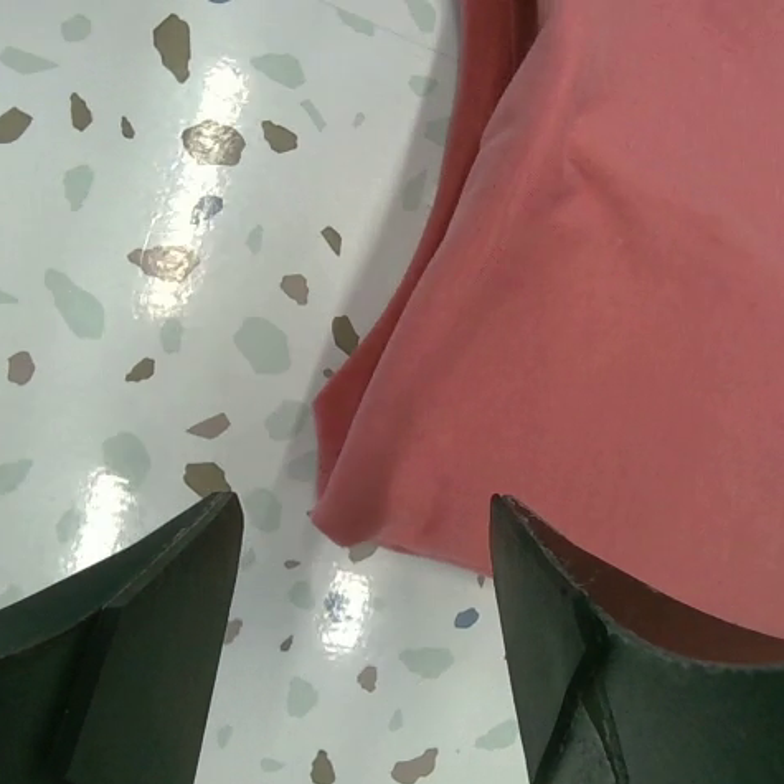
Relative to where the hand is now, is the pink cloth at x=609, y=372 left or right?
Right.
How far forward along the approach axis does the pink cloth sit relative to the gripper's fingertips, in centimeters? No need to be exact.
About 7 centimeters.
